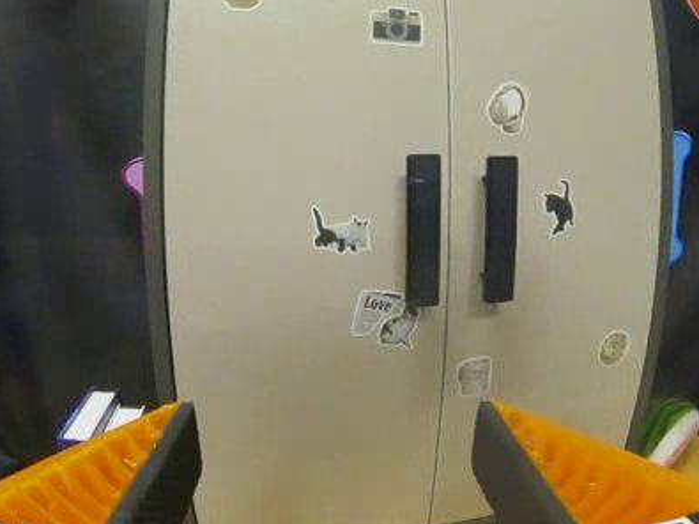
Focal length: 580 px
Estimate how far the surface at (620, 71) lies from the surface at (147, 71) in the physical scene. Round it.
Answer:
~44 cm
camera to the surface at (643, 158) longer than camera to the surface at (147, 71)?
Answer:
Yes
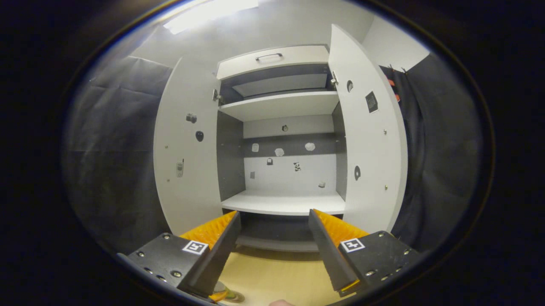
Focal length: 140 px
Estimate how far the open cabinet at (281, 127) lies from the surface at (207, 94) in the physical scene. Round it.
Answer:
~42 cm
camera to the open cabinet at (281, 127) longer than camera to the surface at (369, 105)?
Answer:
Yes
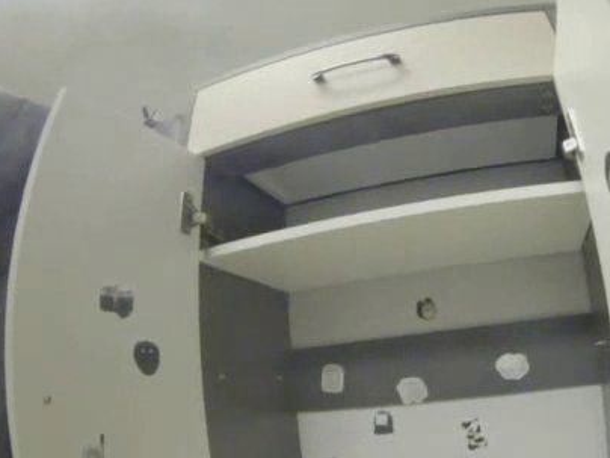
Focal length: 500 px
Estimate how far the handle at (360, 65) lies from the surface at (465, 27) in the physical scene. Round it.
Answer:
~15 cm
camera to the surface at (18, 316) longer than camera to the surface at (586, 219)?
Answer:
No
